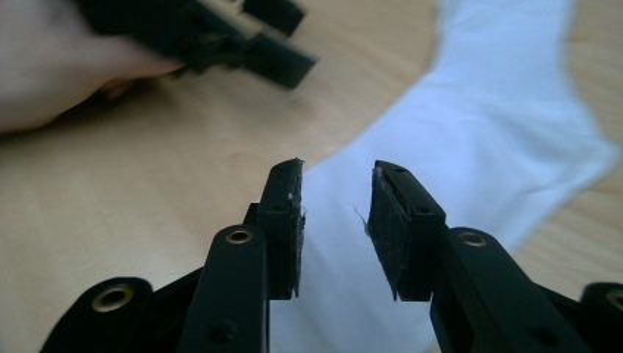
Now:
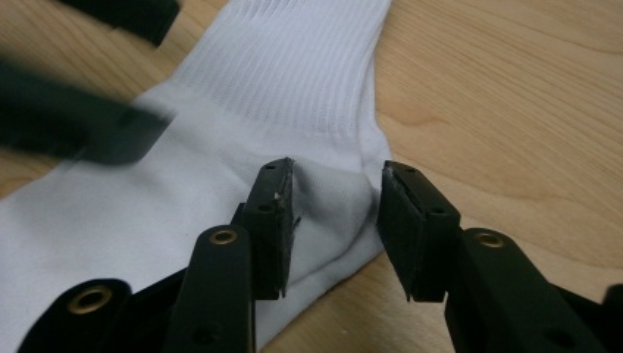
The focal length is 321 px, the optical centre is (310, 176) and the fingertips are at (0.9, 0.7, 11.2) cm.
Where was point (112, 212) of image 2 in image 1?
[310, 169]
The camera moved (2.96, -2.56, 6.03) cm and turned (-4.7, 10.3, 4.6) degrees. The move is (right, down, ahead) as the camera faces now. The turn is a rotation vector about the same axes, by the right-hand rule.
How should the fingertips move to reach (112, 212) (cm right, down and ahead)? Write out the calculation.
Match in image 1: (310, 169)
Lens distortion: small
Without the rotation = (310, 169) rotated by (4.7, -10.3, -4.6) degrees = (250, 145)
Shift in x = 250 − 112 = 138 px
Pixels from centre = 250 − 310 = -60 px
Depth = (focal length × move right − pixels from centre × move ahead) / shift = (321 × 2.96 − (-60) × 6.03) / 138 = (950.16 − (-361.8)) / 138 = 1311.96 / 138 = 9.5 cm
Right of the camera = (x − centre x) × depth / focal length = (112 − 310) × 9.5 / 321 = -5.9 cm
Down from the camera = (y − centre y) × depth / focal length = (212 − 176) × 9.5 / 321 = 1.1 cm
Offset = (right, down, depth) − fingertips = (-5.9, 1.1, 9.5) − (0.9, 0.7, 11.2) = (-6.8, 0.4, -1.7) cm
If I closed now, would that point be between the fingertips? no
